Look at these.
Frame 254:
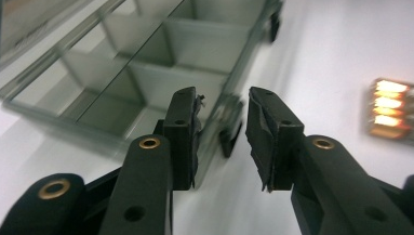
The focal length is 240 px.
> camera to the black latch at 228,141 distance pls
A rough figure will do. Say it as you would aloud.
Thirteen centimetres.
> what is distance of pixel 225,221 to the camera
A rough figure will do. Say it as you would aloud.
Twelve centimetres.
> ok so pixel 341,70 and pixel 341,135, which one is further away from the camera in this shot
Pixel 341,70.
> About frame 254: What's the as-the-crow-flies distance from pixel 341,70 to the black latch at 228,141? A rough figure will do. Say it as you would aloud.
Twelve centimetres.
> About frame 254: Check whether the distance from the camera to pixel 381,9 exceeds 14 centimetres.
Yes.
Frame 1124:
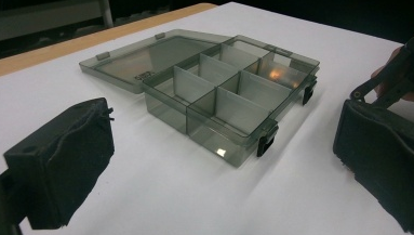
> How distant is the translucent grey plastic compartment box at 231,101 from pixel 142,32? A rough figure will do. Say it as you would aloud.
Thirty-one centimetres.
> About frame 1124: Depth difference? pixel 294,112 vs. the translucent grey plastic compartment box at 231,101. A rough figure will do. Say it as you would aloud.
Five centimetres.
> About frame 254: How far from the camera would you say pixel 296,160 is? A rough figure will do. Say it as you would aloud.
Seven centimetres.
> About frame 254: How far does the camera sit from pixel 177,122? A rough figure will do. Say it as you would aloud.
Seven centimetres.
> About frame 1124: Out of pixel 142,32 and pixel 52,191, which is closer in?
Pixel 52,191.
